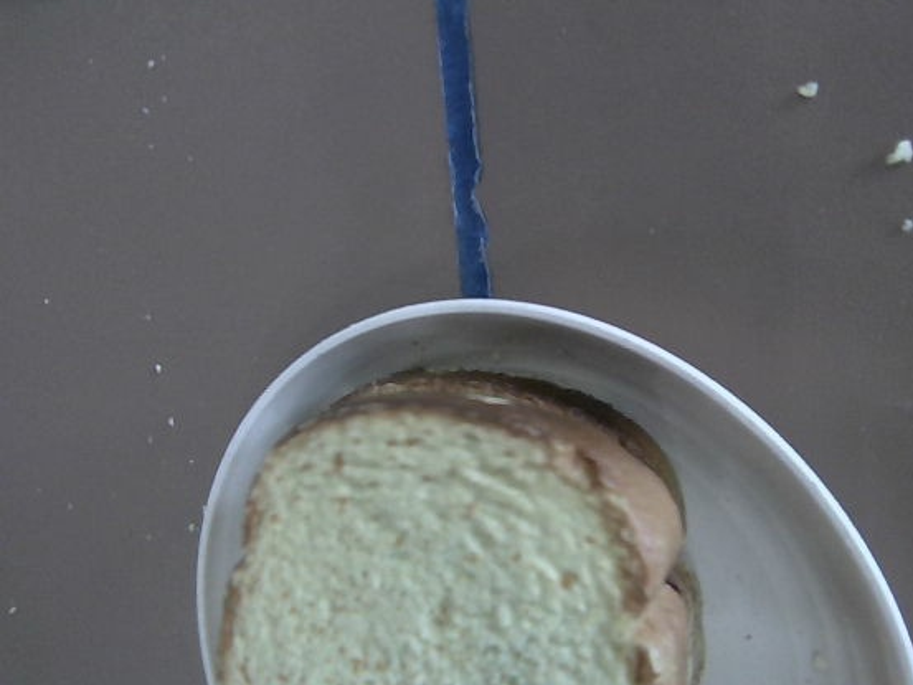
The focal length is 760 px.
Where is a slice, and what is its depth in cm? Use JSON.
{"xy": [459, 571], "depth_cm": 15.8}
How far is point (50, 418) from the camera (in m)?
0.295
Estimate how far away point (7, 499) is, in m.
0.315
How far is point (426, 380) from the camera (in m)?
0.189
